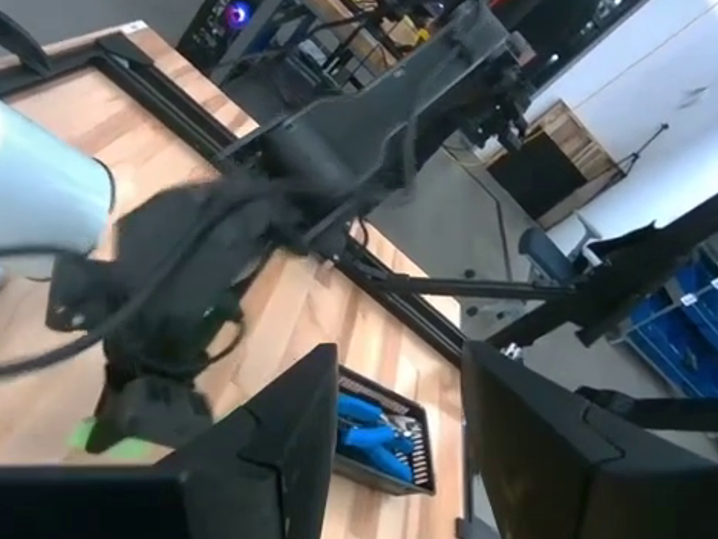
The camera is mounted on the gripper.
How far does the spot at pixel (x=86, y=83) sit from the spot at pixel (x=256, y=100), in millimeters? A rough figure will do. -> 1790
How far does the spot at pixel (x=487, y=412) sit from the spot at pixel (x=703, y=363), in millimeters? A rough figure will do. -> 5608
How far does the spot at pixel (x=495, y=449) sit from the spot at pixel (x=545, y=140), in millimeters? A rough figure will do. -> 5300
